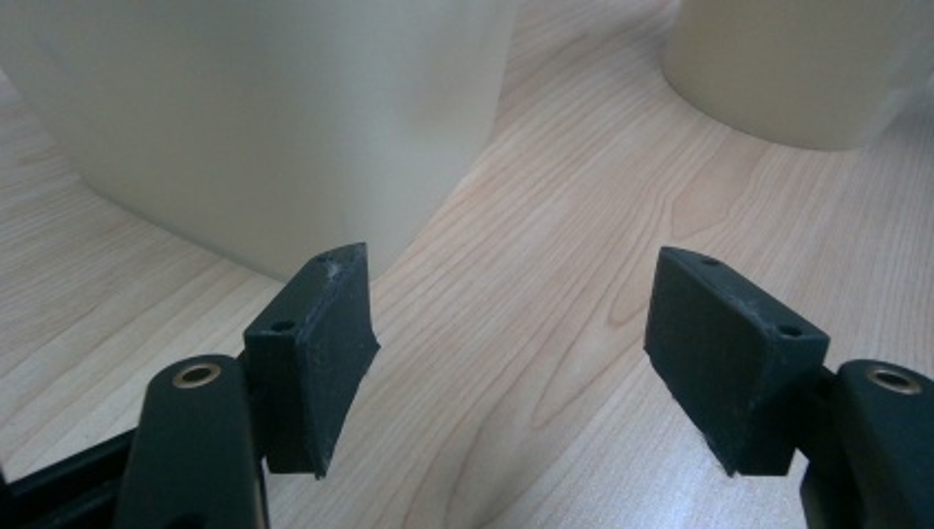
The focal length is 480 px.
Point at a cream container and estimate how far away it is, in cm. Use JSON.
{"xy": [254, 122], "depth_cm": 11.7}
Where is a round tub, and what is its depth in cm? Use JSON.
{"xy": [794, 67], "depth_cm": 23.2}
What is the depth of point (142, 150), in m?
0.147
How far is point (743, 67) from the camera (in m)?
0.244
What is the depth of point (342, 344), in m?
0.086
